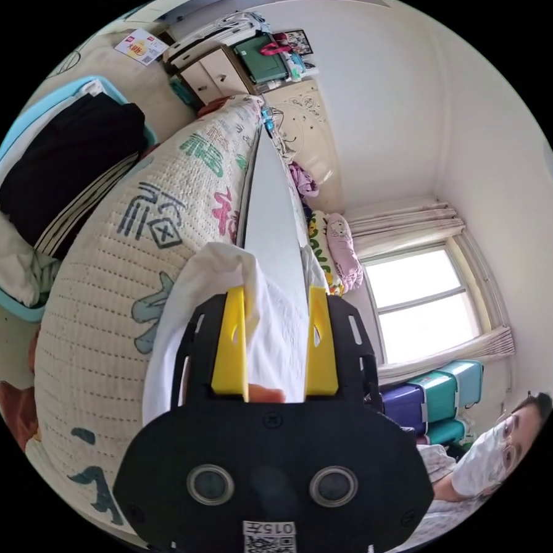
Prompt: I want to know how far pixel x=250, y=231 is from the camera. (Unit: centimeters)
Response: The depth is 36.8 cm.

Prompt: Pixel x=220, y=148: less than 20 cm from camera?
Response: No.

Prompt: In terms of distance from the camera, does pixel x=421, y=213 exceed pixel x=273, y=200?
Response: Yes.

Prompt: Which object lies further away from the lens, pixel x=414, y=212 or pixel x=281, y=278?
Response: Looks like pixel x=414, y=212.

